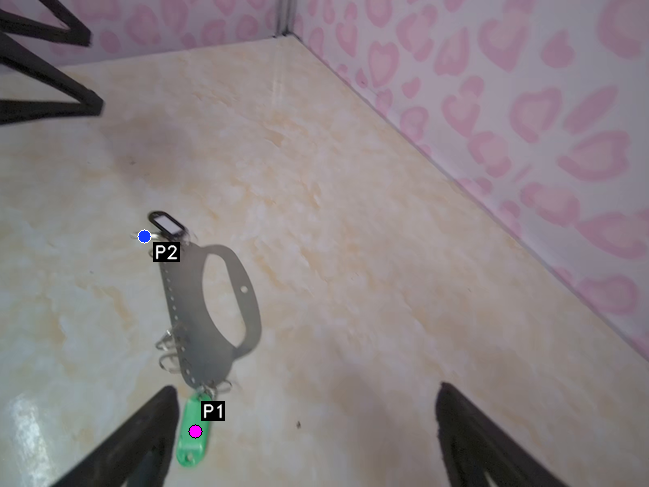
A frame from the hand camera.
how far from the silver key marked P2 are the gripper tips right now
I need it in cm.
28.3 cm
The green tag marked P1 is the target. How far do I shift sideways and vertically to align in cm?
Left: 8.8 cm, down: 13.8 cm
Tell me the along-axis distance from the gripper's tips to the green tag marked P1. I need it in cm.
7.3 cm
